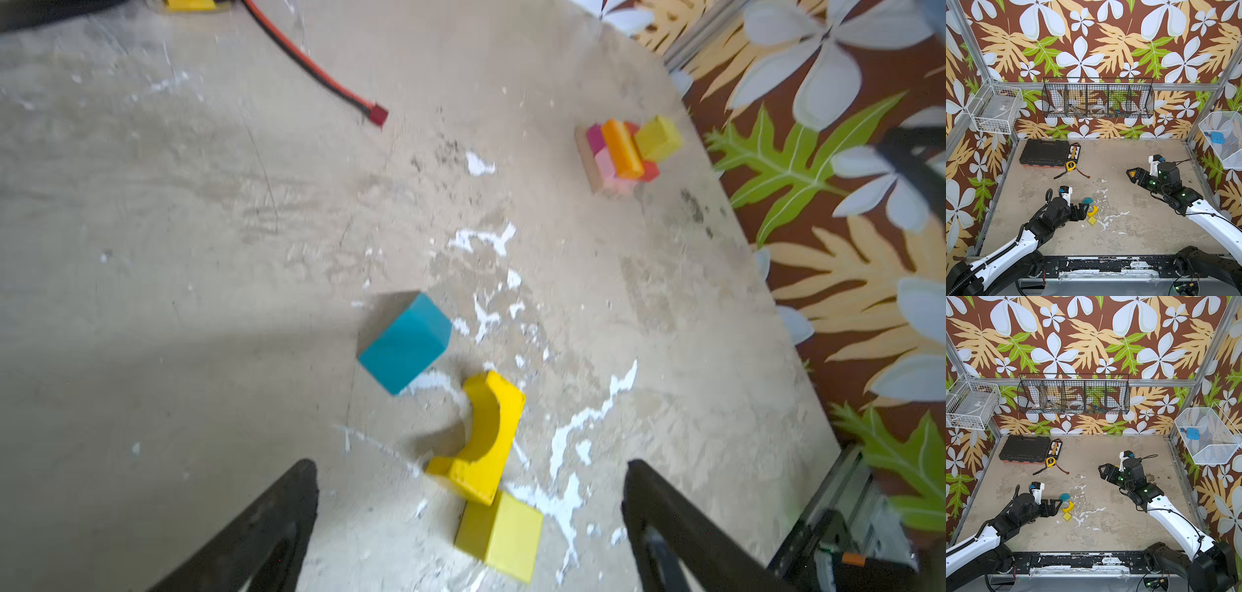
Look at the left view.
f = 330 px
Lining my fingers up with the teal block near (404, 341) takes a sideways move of 0.034 meters to the left.
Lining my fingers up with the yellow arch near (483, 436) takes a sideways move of 0.009 meters to the right.
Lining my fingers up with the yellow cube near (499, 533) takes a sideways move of 0.015 meters to the right.
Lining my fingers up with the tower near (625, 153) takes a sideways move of 0.159 meters to the right.
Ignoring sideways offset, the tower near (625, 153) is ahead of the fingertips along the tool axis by 0.293 meters.
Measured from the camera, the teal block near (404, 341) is 0.178 meters away.
